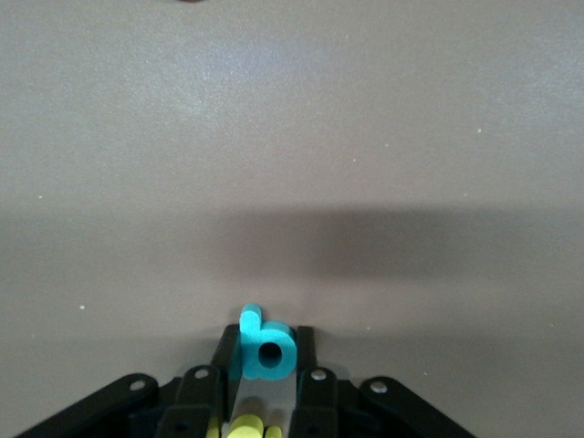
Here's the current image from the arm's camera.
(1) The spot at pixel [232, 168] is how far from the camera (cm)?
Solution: Somewhere near 15 cm.
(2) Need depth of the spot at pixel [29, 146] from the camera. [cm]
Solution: It's 15 cm away.
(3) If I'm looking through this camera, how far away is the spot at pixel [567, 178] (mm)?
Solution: 145 mm or so.
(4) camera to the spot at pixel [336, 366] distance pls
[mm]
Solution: It's roughly 160 mm from the lens.
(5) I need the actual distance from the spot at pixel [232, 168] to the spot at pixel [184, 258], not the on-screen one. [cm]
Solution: Roughly 4 cm in a straight line.
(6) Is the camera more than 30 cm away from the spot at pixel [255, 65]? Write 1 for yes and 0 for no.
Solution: 0
